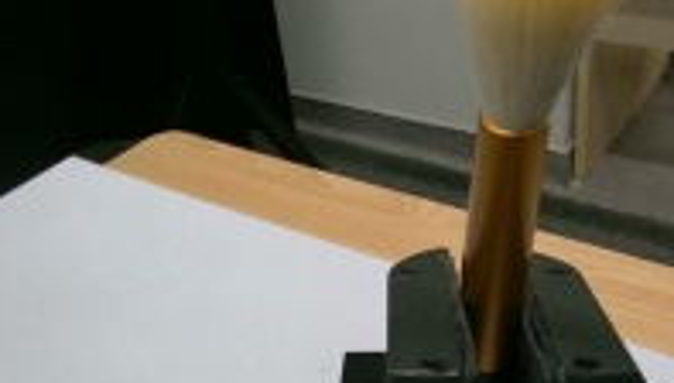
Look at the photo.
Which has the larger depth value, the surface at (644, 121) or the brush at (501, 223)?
the surface at (644, 121)
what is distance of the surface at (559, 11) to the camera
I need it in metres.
0.072 metres
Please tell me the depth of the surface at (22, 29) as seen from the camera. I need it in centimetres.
127.2 centimetres
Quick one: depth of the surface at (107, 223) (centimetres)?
56.5 centimetres
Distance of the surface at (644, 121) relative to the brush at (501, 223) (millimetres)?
1819 millimetres
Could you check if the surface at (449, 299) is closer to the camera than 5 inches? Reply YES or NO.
YES
